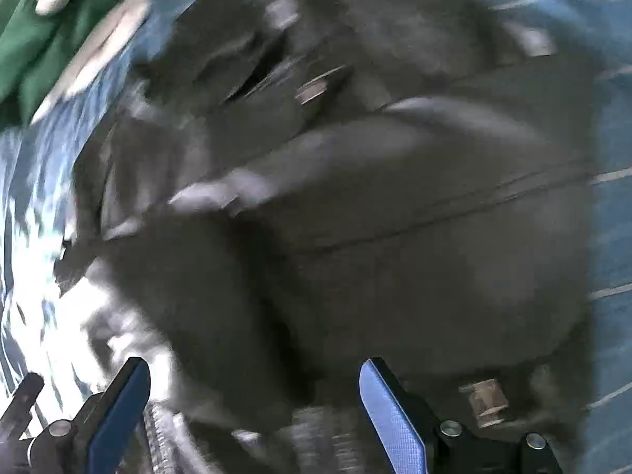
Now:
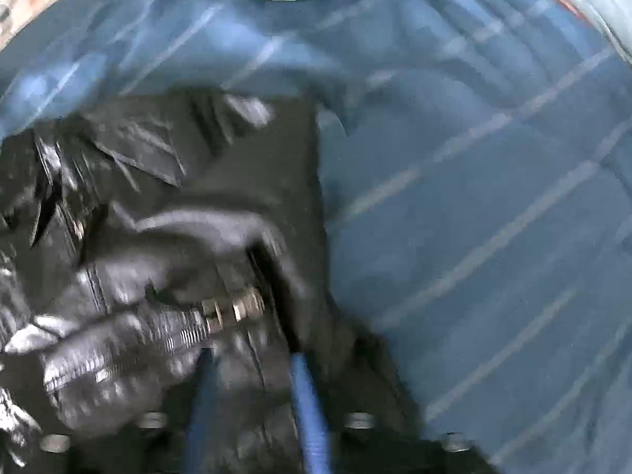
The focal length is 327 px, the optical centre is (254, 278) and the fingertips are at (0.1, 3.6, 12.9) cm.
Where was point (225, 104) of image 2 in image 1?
[498, 23]
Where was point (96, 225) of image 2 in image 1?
[336, 96]
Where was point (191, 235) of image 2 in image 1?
[459, 129]
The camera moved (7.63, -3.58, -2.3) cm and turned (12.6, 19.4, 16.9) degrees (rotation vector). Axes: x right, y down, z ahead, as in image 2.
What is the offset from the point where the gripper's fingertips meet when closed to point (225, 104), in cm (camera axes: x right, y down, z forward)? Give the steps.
In image 1: (498, 23)
Lens distortion: too large to triangulate
Estimated depth: about 19.6 cm
Right of the camera: about -1.9 cm
Down from the camera: about -11.6 cm
From the fingertips = (right, down, depth) - fingertips = (-1.9, -11.6, 19.6) - (0.1, 3.6, 12.9) = (-2.0, -15.2, 6.7) cm
Would closing now pinch that exact spot? no
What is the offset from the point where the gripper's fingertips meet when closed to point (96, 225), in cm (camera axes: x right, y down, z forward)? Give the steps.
In image 1: (336, 96)
Lens distortion: too large to triangulate
Estimated depth: about 22.3 cm
Right of the camera: about -11.9 cm
Down from the camera: about -4.0 cm
From the fingertips = (right, down, depth) - fingertips = (-11.9, -4.0, 22.3) - (0.1, 3.6, 12.9) = (-12.0, -7.6, 9.4) cm
Would closing now pinch that exact spot? no
